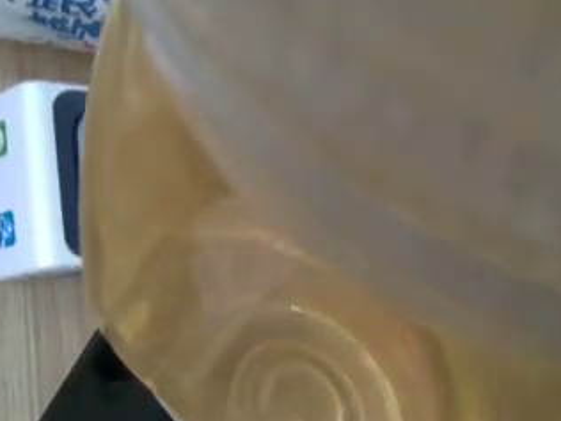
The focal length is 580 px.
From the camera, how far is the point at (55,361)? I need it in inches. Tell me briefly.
Estimated at 13 in.
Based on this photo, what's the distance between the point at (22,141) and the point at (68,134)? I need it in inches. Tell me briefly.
Best guess: 1 in.
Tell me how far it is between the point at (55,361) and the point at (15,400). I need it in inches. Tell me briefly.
Around 1 in, point to point.
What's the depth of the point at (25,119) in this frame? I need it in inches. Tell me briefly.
Depth: 12 in.
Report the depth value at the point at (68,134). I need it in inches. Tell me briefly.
The point at (68,134) sits about 12 in away.
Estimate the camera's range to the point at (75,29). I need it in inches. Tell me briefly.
Close to 13 in.
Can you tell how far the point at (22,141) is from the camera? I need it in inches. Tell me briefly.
Roughly 12 in from the viewpoint.
